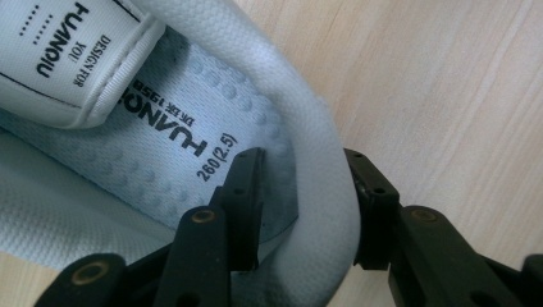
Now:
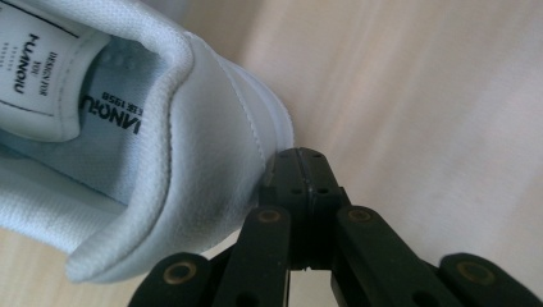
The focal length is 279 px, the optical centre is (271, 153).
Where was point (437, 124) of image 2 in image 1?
[341, 16]
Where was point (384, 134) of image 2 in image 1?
[284, 33]
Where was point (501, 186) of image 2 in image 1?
[412, 83]
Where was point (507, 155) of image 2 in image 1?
[416, 47]
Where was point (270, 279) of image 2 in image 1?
on the gripper
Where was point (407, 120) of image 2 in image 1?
[308, 14]
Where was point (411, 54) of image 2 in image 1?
out of view
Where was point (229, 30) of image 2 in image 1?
out of view
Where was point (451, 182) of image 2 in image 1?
[361, 83]
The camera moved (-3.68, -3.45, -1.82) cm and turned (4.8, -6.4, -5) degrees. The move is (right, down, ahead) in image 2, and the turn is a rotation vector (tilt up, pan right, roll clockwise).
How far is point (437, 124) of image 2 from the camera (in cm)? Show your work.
Same point in image 1: (341, 16)
Lens distortion: small
With the camera's turn undone = (341, 16) rotated by (-4.8, 6.4, 5) degrees = (383, 47)
Shift in y = 47 - 124 = -77 px
Pixels from centre = 47 - 153 = -106 px
Depth = (focal length * move down - pixels from centre * move ahead) / shift = (279 * (-3.45) - (-106) * (-1.82)) / (-77) = (-962.55 - 192.92) / (-77) = -1155.47 / (-77) = 15.0 cm
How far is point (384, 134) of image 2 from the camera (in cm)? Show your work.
Same point in image 1: (284, 33)
Lens distortion: small
With the camera's turn undone = (284, 33) rotated by (-4.8, 6.4, 5) degrees = (324, 61)
Shift in y = 61 - 134 = -73 px
Pixels from centre = 61 - 153 = -92 px
Depth = (focal length * move down - pixels from centre * move ahead) / shift = (279 * (-3.45) - (-92) * (-1.82)) / (-73) = (-962.55 - 167.44) / (-73) = -1129.99 / (-73) = 15.5 cm
